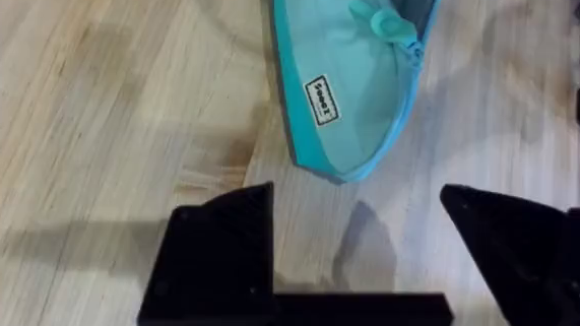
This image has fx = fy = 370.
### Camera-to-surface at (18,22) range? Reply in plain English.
Maybe 251 millimeters.

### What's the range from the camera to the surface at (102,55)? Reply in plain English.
Estimated at 264 millimeters.

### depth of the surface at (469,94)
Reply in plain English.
It's 364 millimeters away.

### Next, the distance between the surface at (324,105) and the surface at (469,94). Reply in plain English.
About 184 millimeters apart.

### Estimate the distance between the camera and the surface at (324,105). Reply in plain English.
About 260 millimeters from the camera.

